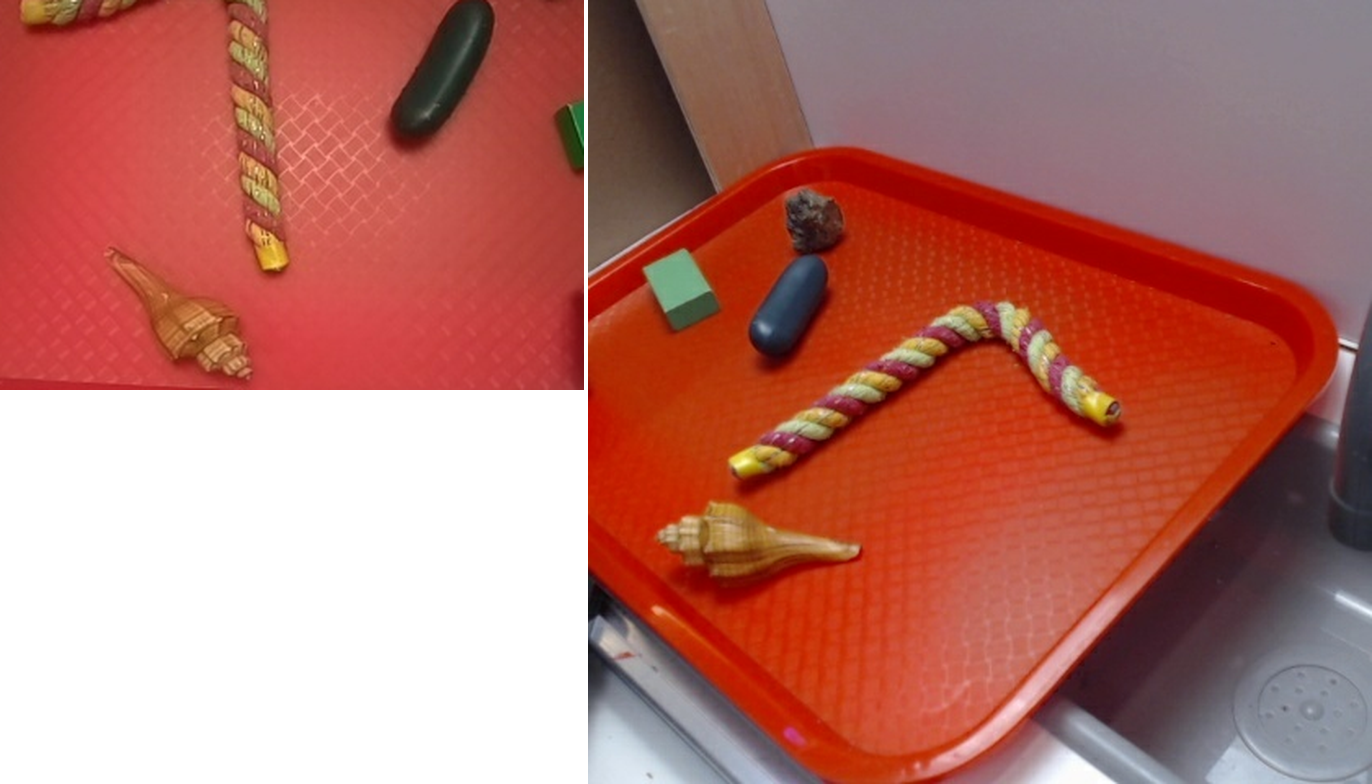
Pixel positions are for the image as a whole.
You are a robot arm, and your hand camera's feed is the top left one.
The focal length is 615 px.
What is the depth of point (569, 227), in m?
0.288
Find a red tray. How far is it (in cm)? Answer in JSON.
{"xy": [302, 372], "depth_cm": 28.7}
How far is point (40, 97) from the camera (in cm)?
30.7
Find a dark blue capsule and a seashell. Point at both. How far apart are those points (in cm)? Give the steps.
Dark blue capsule: pixel (443, 66), depth ≈ 28.3 cm
Seashell: pixel (184, 322), depth ≈ 28.1 cm
Gap in the image plane ≈ 16.9 cm
Depth gap = 28.3 - 28.1 = 0.2 cm
Total distance = sqrt(gap in the image plane^2 + depth gap^2) = sqrt(16.9^2 + 0.2^2) = 16.9 cm
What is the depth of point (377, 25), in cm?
30.3
